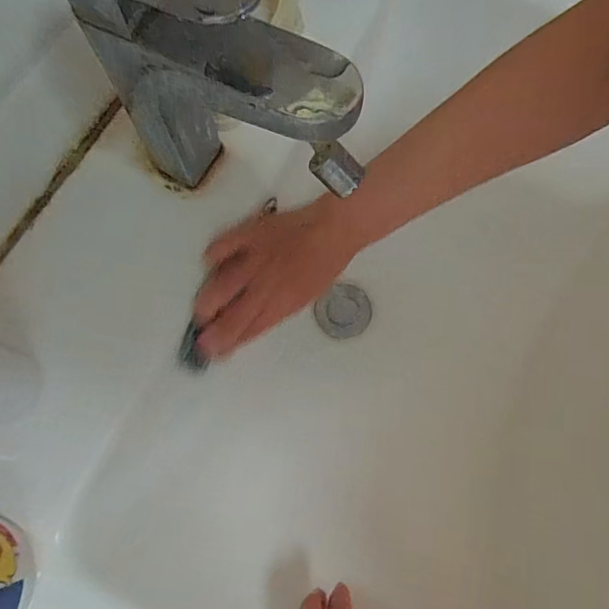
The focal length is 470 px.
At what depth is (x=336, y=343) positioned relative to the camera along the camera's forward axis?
498 mm

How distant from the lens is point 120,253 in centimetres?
37.5

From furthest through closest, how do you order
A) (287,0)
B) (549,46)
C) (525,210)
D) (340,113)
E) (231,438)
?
(525,210) → (231,438) → (287,0) → (549,46) → (340,113)

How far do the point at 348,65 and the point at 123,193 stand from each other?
0.22 meters

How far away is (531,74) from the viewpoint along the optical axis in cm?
29.4

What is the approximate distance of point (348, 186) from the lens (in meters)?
0.27

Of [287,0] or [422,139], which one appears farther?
[287,0]

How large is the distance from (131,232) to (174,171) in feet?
0.22

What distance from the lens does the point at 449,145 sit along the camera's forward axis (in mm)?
320

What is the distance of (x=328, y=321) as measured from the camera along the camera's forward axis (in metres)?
0.50

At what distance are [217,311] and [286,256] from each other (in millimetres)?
61

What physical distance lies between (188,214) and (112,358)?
0.431 feet

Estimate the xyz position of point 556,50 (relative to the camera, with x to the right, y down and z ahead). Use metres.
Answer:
(0.153, -0.153, 0.283)

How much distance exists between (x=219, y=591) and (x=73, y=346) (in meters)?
0.21

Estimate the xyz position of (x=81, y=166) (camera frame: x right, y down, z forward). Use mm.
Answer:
(-164, -101, 344)

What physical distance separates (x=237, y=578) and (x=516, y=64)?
1.272ft

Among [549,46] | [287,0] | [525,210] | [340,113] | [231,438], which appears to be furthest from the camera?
[525,210]

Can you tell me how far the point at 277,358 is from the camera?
0.47m

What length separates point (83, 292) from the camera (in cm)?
37.0

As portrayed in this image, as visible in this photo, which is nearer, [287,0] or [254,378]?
[287,0]

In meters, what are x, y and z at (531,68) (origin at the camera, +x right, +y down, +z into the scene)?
(0.142, -0.147, 0.292)

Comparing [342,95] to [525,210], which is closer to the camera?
[342,95]

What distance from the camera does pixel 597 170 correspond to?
0.46 m
